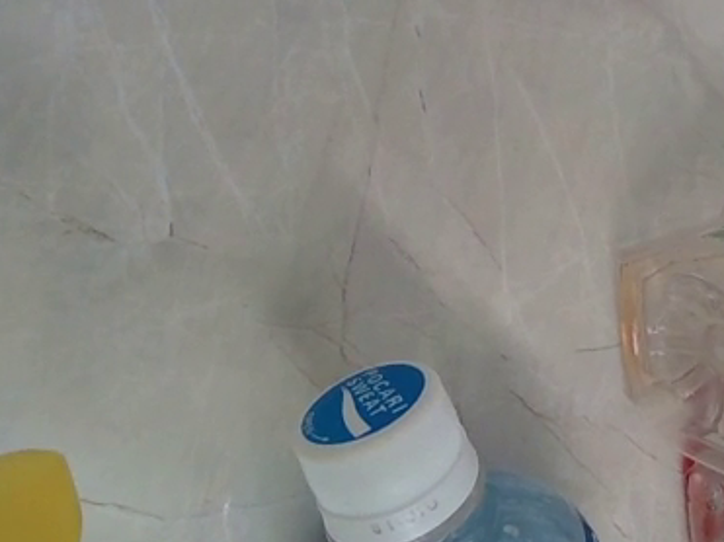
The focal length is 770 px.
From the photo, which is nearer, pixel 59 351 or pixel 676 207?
pixel 59 351

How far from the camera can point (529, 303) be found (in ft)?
0.642

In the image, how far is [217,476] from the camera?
17.0 centimetres

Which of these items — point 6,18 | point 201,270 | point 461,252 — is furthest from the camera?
point 461,252

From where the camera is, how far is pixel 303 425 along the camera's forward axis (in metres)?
0.146

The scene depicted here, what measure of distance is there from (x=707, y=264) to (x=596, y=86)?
0.054 m

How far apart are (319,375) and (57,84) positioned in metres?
0.080

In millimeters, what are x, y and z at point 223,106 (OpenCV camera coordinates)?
(-28, -33, 156)

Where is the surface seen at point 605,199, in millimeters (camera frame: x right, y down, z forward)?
(66, -19, 200)

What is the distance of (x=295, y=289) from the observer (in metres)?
0.170

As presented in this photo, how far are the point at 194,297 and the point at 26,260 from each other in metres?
0.031

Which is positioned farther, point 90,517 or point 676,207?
point 676,207

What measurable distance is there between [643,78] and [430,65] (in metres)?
0.066

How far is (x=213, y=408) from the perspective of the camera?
0.549 feet

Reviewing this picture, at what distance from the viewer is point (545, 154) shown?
18.9cm

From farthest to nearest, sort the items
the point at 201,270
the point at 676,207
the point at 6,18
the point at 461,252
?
1. the point at 676,207
2. the point at 461,252
3. the point at 201,270
4. the point at 6,18

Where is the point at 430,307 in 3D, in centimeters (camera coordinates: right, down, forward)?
(1.7, 0.8, 18.4)

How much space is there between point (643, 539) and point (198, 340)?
5.88 inches

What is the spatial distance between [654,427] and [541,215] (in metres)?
0.079

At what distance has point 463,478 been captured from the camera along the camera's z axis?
14.1cm

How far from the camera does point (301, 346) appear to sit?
173mm

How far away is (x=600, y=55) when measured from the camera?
0.190 m
